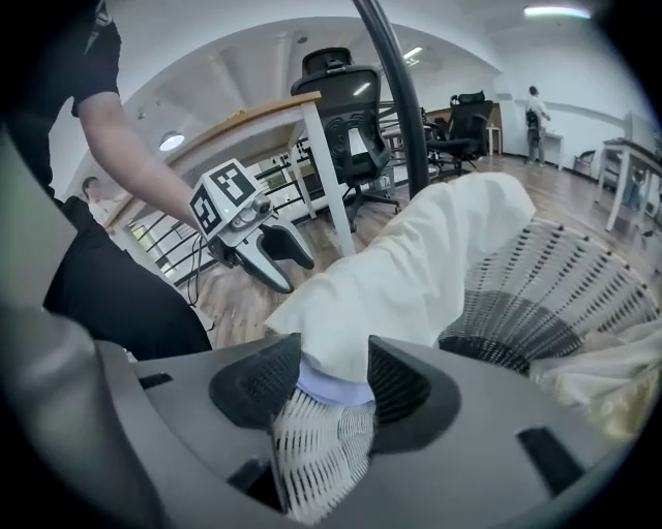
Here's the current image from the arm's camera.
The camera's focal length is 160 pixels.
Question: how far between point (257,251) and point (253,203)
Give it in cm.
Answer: Roughly 6.9 centimeters

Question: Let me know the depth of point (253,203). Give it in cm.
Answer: Roughly 19.8 centimeters

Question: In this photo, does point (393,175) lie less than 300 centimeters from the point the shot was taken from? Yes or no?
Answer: Yes

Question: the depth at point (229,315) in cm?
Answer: Roughly 78.3 centimeters

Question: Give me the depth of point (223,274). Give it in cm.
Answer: Roughly 122.4 centimeters

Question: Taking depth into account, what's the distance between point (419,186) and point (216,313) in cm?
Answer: Roughly 117.7 centimeters

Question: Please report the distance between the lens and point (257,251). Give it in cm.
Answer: Roughly 20.3 centimeters

